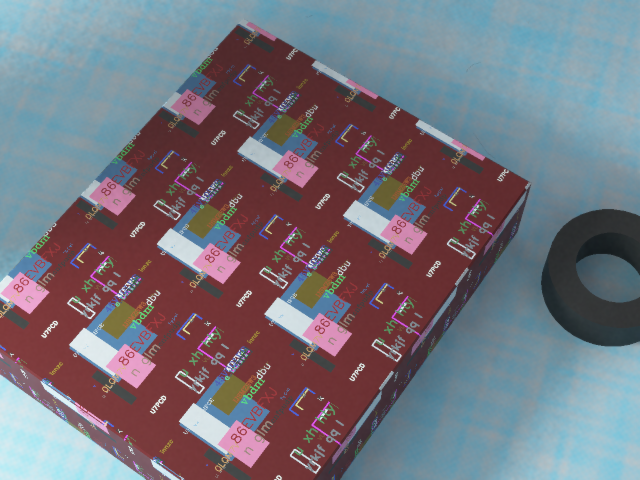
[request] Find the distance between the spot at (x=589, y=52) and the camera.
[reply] 22.9 in
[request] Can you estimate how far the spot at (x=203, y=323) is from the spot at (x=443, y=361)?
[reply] 4.1 in
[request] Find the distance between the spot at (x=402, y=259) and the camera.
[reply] 19.0 in
